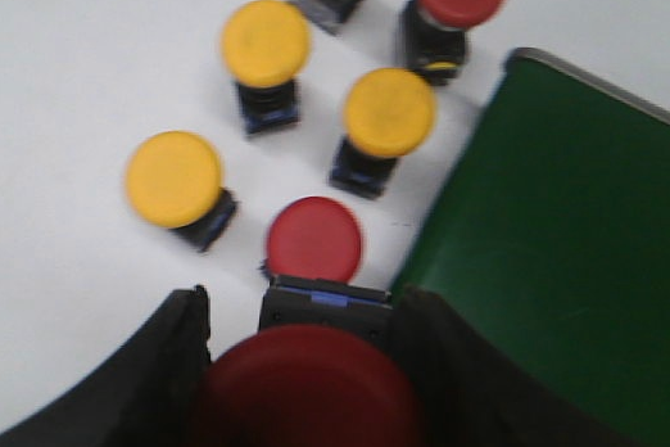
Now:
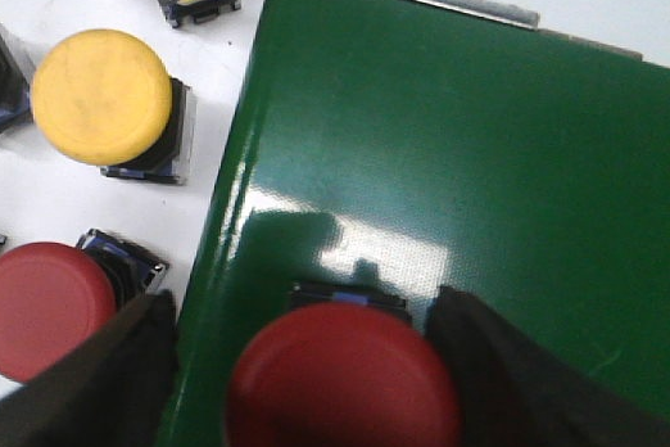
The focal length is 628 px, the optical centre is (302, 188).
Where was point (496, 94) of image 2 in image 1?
[663, 176]
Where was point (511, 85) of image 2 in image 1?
out of view
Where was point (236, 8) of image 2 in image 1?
[448, 84]
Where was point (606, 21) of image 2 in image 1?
out of view
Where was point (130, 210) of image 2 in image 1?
hidden
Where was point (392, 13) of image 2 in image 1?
[598, 104]
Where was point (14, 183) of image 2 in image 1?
[256, 169]
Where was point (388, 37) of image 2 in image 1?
[592, 120]
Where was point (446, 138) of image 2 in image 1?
[623, 197]
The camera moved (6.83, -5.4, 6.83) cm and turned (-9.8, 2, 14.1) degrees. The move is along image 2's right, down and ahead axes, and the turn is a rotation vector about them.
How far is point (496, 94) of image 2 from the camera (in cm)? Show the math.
Match in image 1: (663, 176)
Lens distortion: small
With the camera's turn undone = (663, 176) rotated by (9.8, -2, -14.1) degrees = (618, -17)
Disparity in x = 618 - 496 = 122 px
Pixels from centre = 618 - 302 = 316 px
Depth = (focal length * move right - pixels from centre * move ahead) / disparity = (628 * 6.83 - 316 * 6.83) / 122 = (4289.24 - 2158.28) / 122 = 2130.96 / 122 = 17.5 cm
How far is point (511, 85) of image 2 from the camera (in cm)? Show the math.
Match in image 1: out of view, so can't triangulate
Estimated depth ~ 18.1 cm
